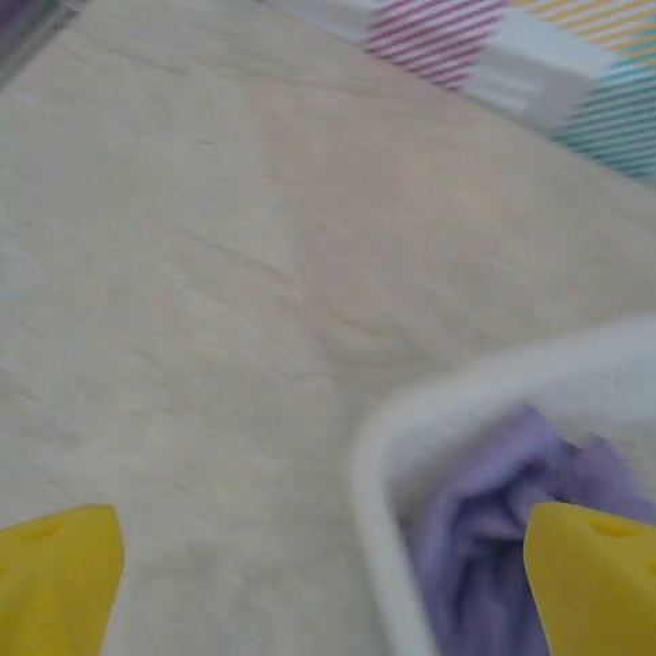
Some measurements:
On the horizontal axis of the image, the gripper is positioned relative to the fabric seen at <647, 85> on the left.
best vertical move in the frame to get away from the fabric seen at <647, 85>: down
